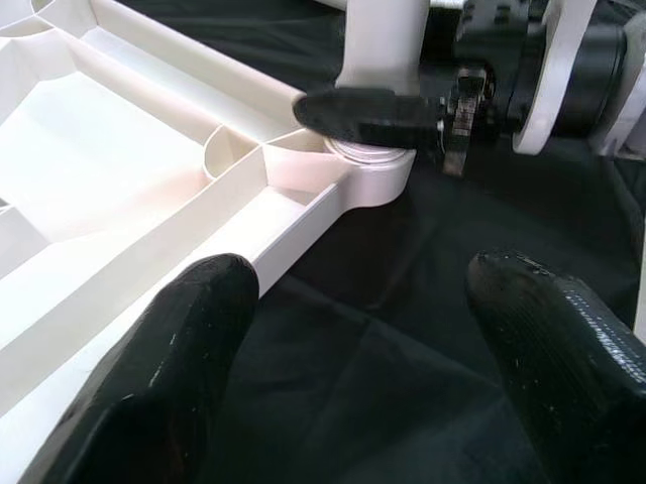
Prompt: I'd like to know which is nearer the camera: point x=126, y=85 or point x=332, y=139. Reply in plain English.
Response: Looking at point x=126, y=85 and point x=332, y=139, the camera sits closer to point x=332, y=139.

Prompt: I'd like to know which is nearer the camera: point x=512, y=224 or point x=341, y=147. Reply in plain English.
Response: Looking at point x=512, y=224 and point x=341, y=147, the camera sits closer to point x=341, y=147.

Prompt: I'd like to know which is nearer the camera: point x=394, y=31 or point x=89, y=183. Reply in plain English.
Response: Looking at point x=394, y=31 and point x=89, y=183, the camera sits closer to point x=394, y=31.

